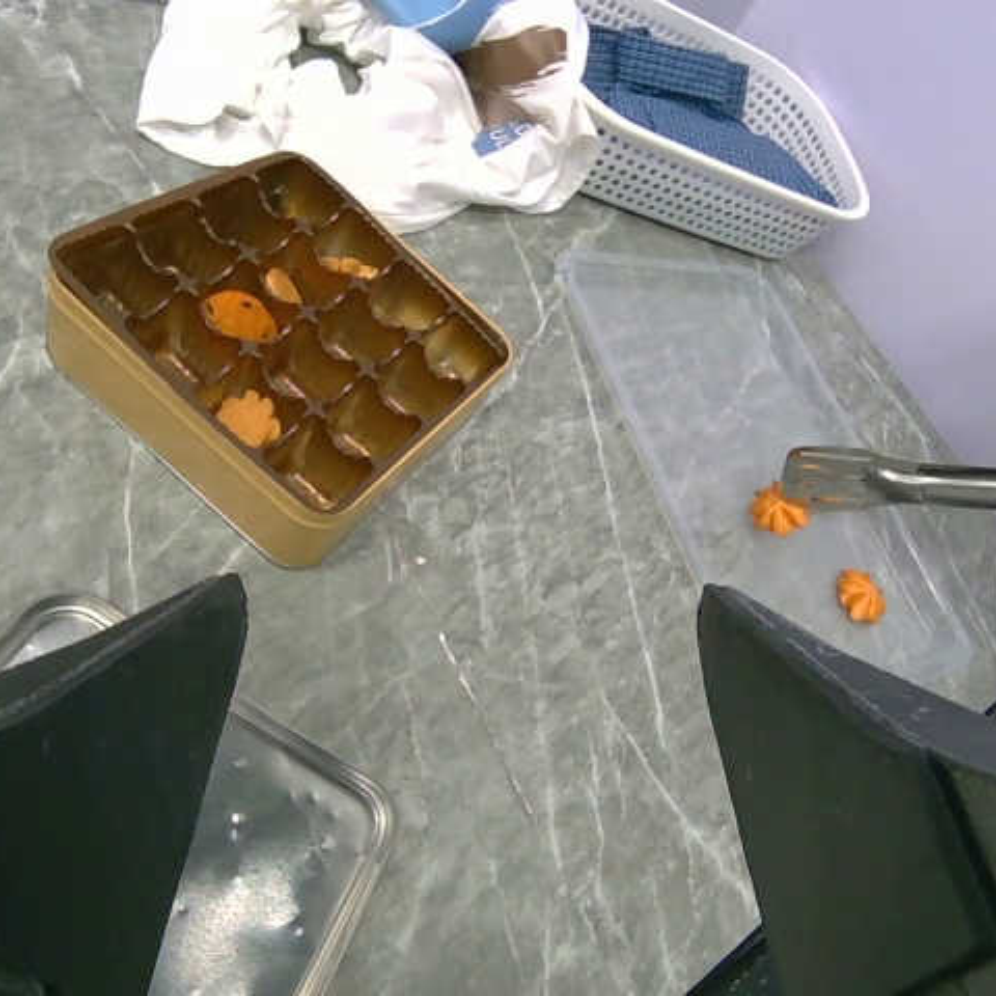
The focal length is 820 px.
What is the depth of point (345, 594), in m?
0.418
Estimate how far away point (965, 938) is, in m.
0.066
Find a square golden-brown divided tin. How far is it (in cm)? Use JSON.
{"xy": [154, 405], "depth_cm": 37.6}
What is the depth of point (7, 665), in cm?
33.3
